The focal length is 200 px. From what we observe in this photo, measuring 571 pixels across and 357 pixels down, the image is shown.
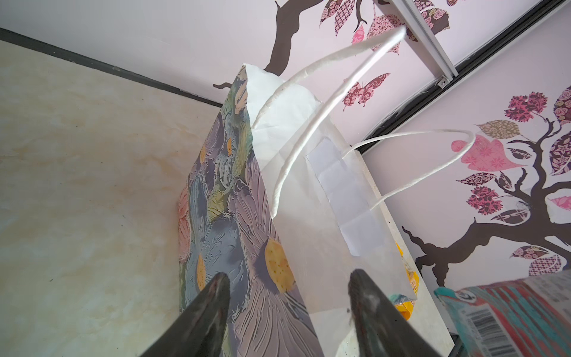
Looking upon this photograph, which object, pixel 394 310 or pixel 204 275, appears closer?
pixel 394 310

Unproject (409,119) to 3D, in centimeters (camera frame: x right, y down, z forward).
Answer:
(50.5, -20.7, 85.1)

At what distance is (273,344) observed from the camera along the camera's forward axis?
4.53 inches

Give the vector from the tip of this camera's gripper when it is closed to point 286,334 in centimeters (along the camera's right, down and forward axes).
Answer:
(-0.1, 3.0, 1.4)

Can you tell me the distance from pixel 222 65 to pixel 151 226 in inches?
15.01

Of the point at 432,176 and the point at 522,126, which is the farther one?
the point at 432,176

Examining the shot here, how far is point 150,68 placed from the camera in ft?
1.488

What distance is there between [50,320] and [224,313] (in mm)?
272

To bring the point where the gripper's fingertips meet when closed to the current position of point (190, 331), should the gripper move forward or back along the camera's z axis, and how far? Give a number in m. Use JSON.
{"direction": "back", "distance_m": 0.032}

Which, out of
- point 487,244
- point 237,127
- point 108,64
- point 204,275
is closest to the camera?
point 237,127

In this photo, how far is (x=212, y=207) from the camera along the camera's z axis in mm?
204

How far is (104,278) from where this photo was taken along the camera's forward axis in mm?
254

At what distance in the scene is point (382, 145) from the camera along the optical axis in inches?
37.06

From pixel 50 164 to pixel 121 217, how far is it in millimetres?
111

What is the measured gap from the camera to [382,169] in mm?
930

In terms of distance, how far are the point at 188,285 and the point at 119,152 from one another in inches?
9.55

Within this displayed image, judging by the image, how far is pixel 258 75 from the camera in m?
0.195

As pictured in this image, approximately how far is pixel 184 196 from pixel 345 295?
0.815 ft

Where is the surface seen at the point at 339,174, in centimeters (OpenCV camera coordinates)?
(5.9, 0.2, 23.9)

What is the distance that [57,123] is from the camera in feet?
1.006

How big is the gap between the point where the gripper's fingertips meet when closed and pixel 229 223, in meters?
0.092

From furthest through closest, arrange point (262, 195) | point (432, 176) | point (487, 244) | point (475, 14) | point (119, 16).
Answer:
1. point (432, 176)
2. point (487, 244)
3. point (475, 14)
4. point (119, 16)
5. point (262, 195)

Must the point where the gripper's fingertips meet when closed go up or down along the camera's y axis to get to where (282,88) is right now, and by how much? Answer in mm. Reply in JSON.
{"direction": "up", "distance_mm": 106}

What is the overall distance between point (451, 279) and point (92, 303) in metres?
0.943

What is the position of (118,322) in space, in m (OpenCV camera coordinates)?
(-0.206, 0.169, 0.243)

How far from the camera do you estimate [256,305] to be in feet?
0.433

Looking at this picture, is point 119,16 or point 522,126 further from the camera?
point 522,126
